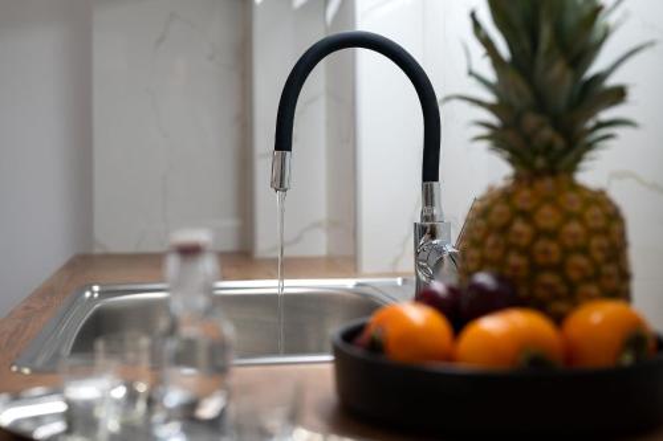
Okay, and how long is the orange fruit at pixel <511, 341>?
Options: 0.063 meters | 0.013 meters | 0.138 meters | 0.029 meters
0.063 meters
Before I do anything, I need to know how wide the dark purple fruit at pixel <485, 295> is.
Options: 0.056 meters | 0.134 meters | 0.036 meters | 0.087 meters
0.036 meters
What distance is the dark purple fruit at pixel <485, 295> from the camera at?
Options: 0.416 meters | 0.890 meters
0.890 meters
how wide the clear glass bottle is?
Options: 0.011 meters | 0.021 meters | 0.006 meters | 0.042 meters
0.042 meters
